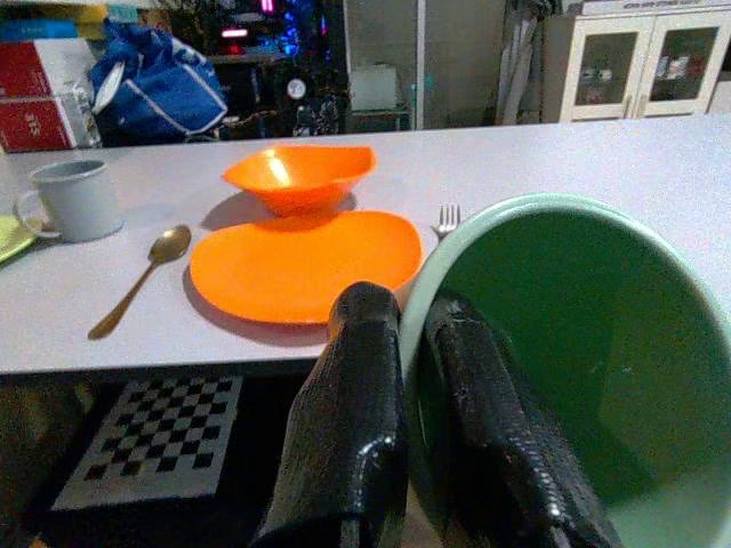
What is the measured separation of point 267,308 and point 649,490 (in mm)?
298

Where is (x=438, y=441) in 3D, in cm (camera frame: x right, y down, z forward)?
(1.1, 2.6, 6.8)

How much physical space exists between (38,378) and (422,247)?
319mm

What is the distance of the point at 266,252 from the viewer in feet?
1.484

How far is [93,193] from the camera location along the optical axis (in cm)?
50.5

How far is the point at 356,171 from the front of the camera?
565 millimetres

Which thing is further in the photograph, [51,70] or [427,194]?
[51,70]

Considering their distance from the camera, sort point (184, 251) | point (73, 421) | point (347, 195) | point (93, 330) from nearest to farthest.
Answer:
point (93, 330) → point (184, 251) → point (347, 195) → point (73, 421)

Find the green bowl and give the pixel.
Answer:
(561, 353)

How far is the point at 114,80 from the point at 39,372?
0.827 m

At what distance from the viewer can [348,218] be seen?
0.503 m

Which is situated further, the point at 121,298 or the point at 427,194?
the point at 427,194

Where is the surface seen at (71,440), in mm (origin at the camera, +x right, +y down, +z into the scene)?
(-553, 327, 861)

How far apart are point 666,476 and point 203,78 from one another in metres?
1.118

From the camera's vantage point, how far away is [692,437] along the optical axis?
10.0 cm

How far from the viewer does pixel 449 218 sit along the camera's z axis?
1.581ft

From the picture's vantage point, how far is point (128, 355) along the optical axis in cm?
33.5

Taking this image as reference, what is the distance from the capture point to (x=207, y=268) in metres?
0.420
